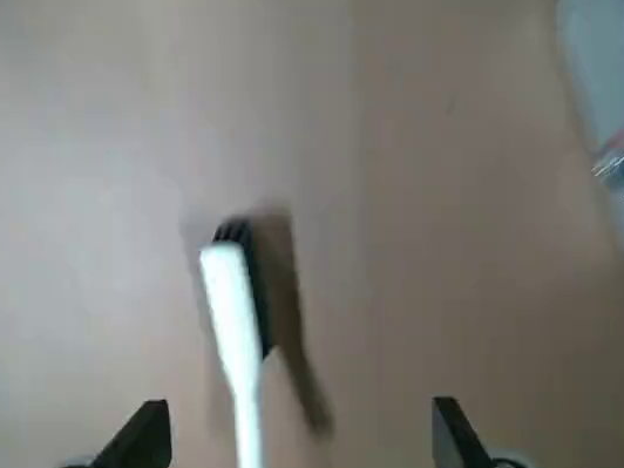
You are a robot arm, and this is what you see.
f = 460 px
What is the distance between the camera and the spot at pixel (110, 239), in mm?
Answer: 465 mm or so.
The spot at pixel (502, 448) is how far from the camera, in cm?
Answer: 48.9 cm, roughly.
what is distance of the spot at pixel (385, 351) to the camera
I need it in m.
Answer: Estimated at 0.468 m.
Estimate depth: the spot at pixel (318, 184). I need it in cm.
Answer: Close to 42.0 cm.
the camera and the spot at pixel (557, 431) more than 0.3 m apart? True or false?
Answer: True
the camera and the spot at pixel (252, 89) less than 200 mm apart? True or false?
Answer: False
